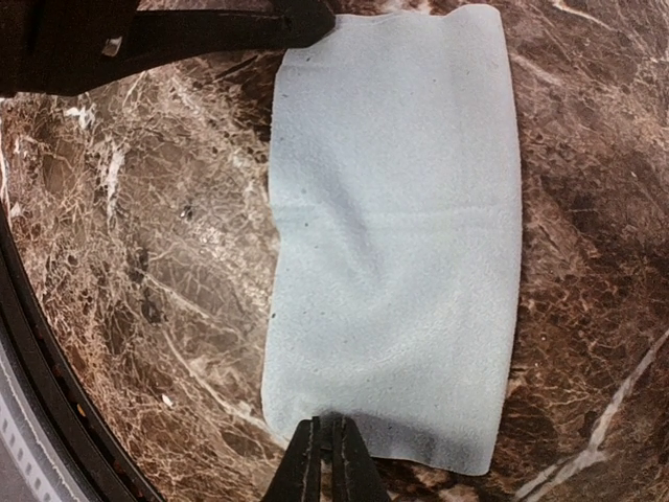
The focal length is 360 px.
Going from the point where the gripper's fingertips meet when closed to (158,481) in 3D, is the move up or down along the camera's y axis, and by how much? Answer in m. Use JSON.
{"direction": "down", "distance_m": 0.042}

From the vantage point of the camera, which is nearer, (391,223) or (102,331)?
(391,223)

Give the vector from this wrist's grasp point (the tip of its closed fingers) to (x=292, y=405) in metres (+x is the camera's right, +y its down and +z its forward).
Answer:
(-0.010, -0.007, 0.006)

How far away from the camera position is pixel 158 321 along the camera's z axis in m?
0.115

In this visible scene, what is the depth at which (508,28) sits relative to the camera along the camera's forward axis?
0.087m

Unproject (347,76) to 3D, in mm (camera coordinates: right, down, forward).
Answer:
(7, -53, 99)

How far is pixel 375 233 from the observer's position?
0.094 metres

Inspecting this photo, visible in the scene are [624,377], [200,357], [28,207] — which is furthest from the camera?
[28,207]

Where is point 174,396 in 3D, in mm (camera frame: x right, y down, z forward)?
(-53, 51, 113)

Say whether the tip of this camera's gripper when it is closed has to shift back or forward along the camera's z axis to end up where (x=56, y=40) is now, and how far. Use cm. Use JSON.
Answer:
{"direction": "back", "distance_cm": 4.2}

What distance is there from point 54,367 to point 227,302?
116 mm

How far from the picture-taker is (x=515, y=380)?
8.4cm

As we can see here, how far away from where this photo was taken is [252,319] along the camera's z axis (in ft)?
0.345

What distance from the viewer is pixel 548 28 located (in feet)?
0.273

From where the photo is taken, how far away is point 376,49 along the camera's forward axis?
0.318ft

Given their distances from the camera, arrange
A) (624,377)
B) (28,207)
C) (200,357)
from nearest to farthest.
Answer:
(624,377)
(200,357)
(28,207)

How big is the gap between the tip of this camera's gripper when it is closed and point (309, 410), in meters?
0.008

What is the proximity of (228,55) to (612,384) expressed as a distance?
0.164 metres

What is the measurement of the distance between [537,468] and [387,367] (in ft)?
0.190

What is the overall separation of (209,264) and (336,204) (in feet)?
0.148

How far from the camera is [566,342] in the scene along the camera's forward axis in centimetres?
8.1

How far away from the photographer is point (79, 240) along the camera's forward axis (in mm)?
129

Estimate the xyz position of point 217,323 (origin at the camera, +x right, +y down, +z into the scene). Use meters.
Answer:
(-0.034, 0.023, 0.108)

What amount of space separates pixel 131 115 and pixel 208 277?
77 mm

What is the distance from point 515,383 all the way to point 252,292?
0.080 m

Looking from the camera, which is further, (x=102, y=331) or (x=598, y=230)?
(x=102, y=331)

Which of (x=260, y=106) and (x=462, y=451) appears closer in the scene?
(x=462, y=451)
